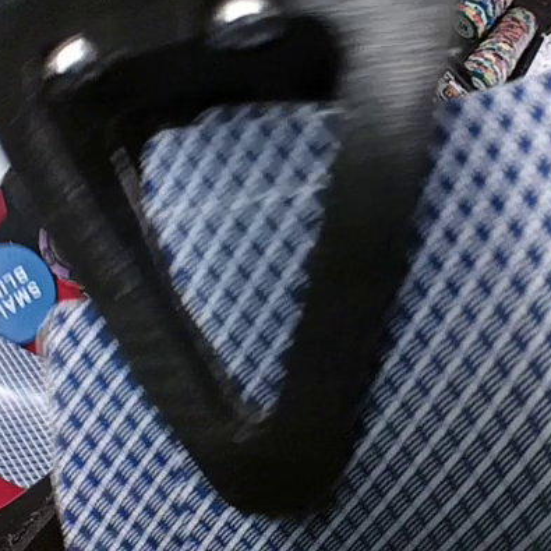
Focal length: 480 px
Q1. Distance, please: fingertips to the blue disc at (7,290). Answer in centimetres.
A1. 17.7

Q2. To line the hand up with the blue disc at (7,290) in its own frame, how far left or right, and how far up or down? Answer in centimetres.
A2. left 15.0, down 2.4

